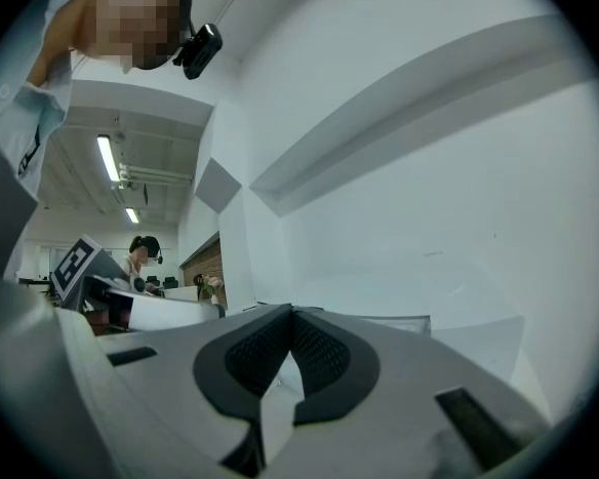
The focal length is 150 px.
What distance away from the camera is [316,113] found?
384mm

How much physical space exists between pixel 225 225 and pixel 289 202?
1.341 feet

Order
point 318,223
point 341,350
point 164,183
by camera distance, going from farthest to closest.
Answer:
point 164,183
point 318,223
point 341,350

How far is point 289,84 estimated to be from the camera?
0.46 metres

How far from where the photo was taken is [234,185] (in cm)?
67.0

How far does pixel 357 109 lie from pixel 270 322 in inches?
20.60

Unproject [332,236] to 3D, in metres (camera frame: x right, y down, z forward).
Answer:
(0.121, -0.011, 0.555)

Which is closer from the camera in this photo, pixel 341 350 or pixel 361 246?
pixel 341 350

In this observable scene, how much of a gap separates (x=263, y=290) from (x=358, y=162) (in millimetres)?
600

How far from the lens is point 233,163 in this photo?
639mm

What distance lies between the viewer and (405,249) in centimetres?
38.7

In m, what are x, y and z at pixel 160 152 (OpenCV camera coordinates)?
(-2.254, -1.390, 1.738)

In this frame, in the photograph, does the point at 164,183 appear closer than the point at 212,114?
No

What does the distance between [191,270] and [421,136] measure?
3843mm

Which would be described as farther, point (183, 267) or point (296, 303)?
point (183, 267)

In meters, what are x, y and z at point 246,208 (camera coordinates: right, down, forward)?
(-0.231, -0.134, 0.643)

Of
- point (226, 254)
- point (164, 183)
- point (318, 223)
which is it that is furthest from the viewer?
point (164, 183)

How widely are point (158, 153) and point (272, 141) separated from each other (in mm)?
2691

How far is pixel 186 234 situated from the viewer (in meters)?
2.56

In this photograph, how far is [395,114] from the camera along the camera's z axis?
1.174ft

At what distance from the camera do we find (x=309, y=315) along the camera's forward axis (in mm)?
93

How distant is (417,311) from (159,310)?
20.83 inches

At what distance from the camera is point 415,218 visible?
365mm
